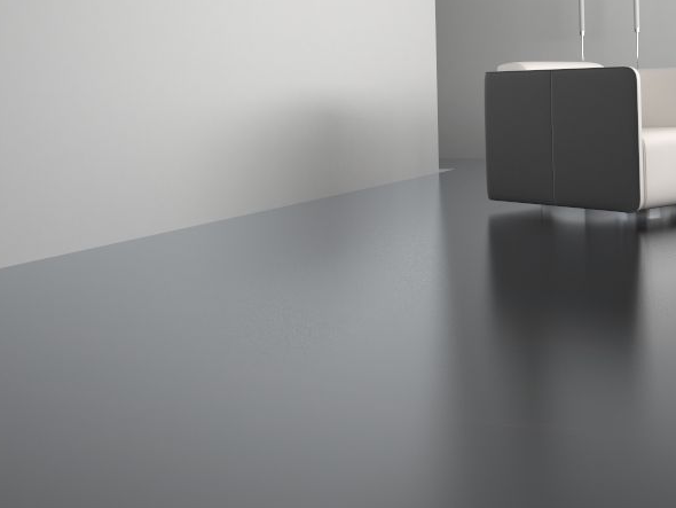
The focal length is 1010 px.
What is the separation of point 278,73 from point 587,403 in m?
3.51

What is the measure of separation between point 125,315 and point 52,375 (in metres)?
0.56

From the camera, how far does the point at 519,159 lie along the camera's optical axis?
4.62 metres

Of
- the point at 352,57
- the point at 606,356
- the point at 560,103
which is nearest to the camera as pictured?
the point at 606,356

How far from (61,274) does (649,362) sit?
6.69 ft

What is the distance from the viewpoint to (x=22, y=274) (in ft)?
11.4

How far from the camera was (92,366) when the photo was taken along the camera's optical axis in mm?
2297

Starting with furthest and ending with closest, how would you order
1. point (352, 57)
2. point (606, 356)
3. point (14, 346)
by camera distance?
point (352, 57) → point (14, 346) → point (606, 356)

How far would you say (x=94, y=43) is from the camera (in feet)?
12.8

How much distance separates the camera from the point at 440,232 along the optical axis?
4.14m

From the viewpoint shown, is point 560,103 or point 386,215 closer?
point 560,103

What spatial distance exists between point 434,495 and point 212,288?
170cm

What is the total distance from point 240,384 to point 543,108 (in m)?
2.75

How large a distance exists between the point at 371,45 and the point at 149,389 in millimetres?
4246

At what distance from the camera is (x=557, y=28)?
311 inches

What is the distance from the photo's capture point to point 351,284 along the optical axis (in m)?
3.10

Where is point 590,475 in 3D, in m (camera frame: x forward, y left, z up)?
(1.57, -0.38, -0.32)

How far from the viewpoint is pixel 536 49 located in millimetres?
7997

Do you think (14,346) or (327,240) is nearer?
(14,346)

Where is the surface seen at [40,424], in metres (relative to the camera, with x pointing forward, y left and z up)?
(1.92, 0.52, -0.29)

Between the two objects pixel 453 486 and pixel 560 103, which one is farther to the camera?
pixel 560 103

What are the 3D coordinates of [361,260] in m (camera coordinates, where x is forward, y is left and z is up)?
(3.52, -0.08, -0.02)

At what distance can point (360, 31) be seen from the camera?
5890mm
